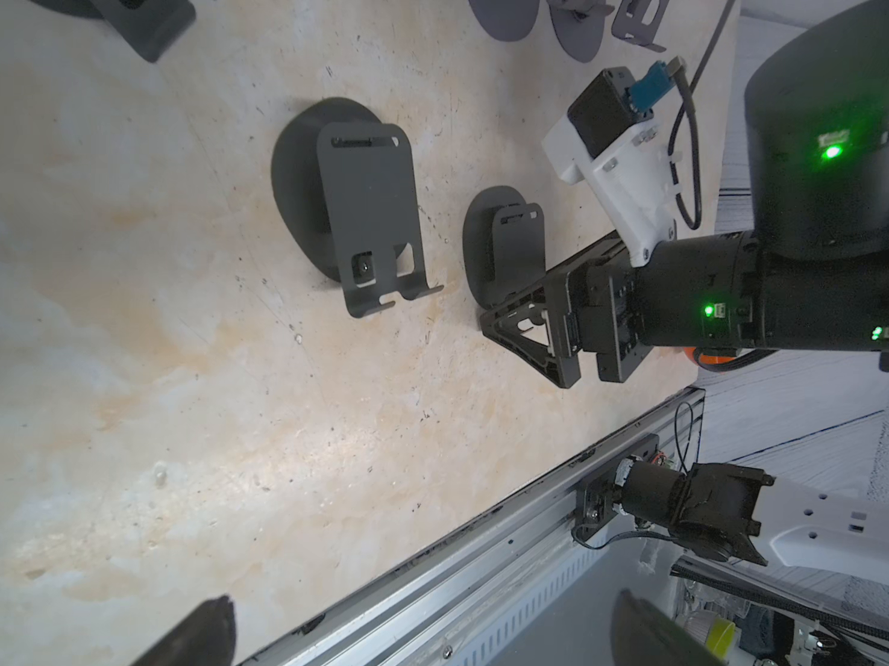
**The black stand at x=341, y=159: lateral and vertical shift needed to align the TCP (centimetres)? Just the number. Positive means right and up.**
[-3.4, 9.0]

